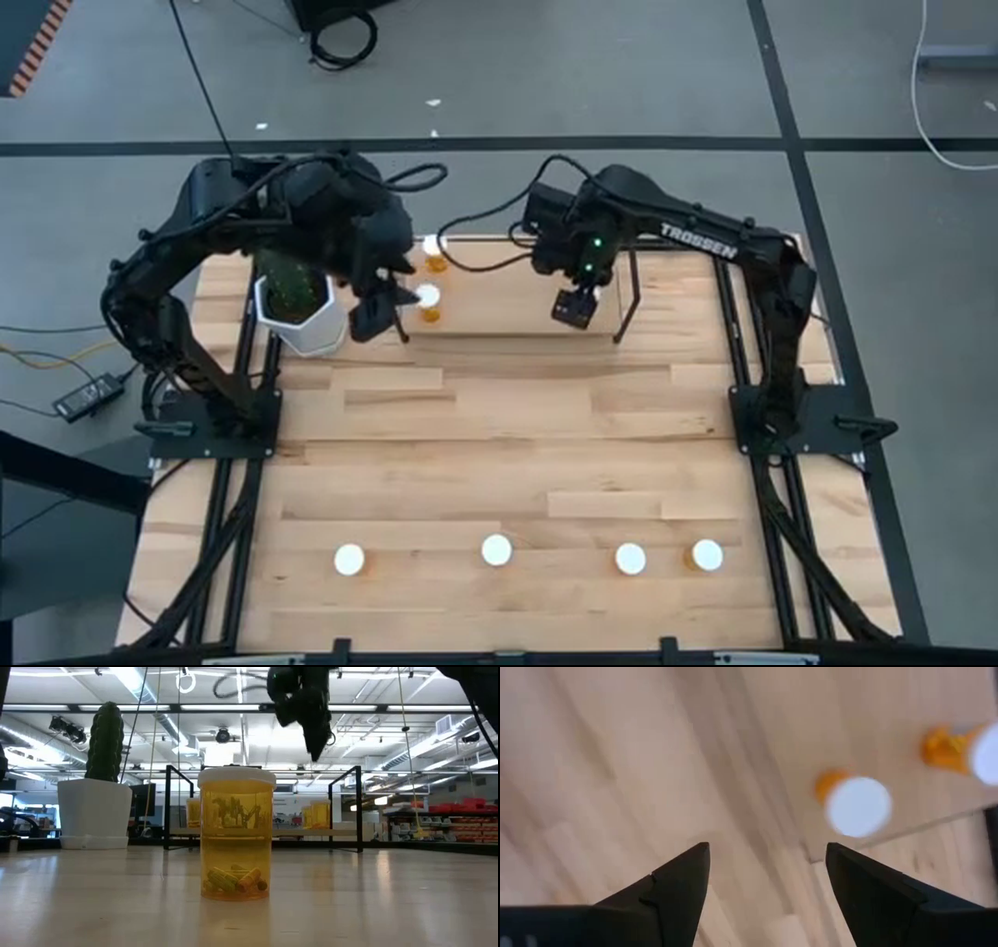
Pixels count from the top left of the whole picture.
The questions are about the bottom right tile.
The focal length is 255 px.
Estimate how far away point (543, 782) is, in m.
0.31
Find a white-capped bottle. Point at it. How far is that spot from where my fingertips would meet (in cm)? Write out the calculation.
Where the fingertips would meet: pixel (771, 852), depth ≈ 10.9 cm
White-capped bottle: pixel (852, 803), depth ≈ 18.2 cm
Ahead = object depth − fingertip depth = 18.2 − 10.9 = 7.3 cm
Right of the fingertips ≈ 6.5 cm
Down from the fingertips ≈ -2.2 cm
Straight-line distance = √(ahead² + right² + down²) = √(7.3² + 6.5² + (-2.2)²) = 10.0 cm
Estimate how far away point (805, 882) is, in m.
0.33
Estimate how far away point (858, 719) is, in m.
0.23
